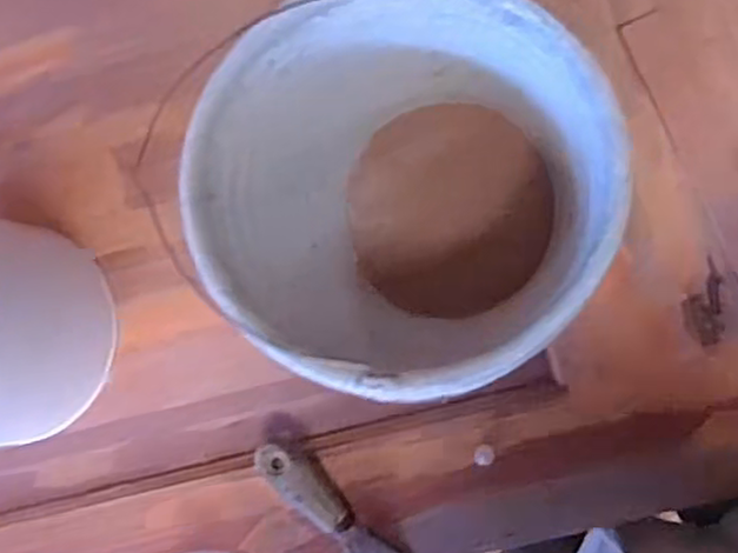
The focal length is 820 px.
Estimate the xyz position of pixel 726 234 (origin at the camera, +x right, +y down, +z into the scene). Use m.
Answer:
(0.257, -0.030, 0.567)

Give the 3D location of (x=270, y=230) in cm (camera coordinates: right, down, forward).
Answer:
(-6.5, -3.1, 56.5)

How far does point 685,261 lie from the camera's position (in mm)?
576

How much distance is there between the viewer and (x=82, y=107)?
0.72 metres

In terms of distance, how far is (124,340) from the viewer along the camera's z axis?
26.78 inches

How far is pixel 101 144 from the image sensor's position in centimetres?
71.9

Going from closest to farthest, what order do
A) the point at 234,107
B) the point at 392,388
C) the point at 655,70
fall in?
the point at 392,388 → the point at 234,107 → the point at 655,70

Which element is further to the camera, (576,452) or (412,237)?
(412,237)

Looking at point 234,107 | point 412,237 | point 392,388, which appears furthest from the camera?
point 412,237

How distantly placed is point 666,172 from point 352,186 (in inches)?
10.13

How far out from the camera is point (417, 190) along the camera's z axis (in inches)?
26.88

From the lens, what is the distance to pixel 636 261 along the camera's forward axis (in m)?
0.58

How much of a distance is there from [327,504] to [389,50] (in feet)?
1.06

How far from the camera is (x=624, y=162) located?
17.40 inches

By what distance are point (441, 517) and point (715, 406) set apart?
0.22 meters

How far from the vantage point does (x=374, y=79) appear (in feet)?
1.84

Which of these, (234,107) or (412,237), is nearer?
(234,107)

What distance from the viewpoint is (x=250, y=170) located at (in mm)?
549

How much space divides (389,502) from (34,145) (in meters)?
0.41

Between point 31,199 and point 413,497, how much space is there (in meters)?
0.40

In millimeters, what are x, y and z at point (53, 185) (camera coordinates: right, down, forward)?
(-257, -75, 715)

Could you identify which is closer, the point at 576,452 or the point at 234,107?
the point at 234,107

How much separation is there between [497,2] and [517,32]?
0.78 inches
